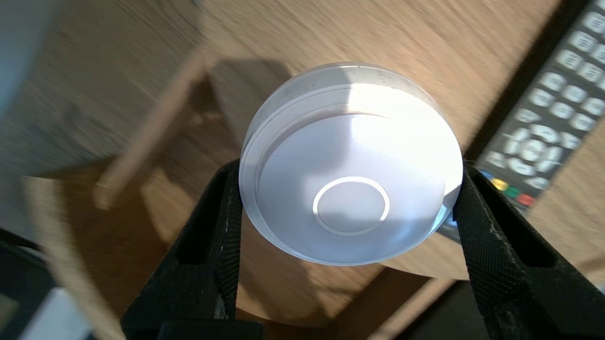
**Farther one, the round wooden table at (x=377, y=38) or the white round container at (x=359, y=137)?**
round wooden table

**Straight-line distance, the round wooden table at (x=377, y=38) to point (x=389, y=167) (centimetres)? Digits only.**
12.8

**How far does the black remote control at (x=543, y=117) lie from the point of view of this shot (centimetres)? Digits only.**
17.4

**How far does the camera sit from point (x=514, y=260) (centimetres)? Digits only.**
7.0

